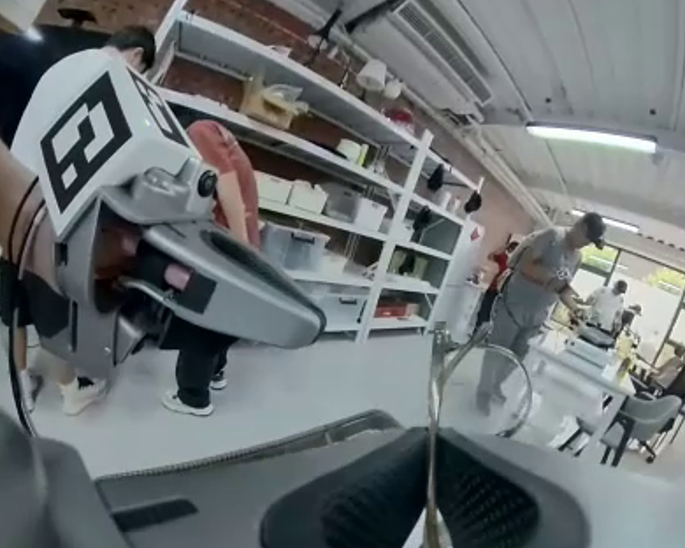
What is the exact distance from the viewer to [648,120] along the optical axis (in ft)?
3.559

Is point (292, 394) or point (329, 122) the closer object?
point (292, 394)

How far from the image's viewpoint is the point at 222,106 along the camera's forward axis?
1418 millimetres

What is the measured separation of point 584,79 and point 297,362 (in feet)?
10.580

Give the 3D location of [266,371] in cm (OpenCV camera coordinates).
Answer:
(-52.4, 62.2, 172.6)

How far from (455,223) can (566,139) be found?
1.750 m

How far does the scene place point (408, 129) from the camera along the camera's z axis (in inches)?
80.91

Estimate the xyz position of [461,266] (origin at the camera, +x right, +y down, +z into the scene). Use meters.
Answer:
(1.422, -0.116, 2.980)

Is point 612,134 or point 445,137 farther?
point 445,137

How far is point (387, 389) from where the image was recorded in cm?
182.1

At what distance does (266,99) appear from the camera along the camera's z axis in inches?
53.30

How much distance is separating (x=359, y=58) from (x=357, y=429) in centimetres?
277.9

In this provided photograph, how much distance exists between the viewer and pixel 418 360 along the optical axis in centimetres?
231.8

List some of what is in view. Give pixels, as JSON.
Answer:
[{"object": "glasses", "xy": [499, 383]}]

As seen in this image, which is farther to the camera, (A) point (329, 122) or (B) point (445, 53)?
(A) point (329, 122)

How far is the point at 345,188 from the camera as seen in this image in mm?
1902

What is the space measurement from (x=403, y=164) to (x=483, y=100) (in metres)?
1.065

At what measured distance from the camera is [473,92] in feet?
6.567
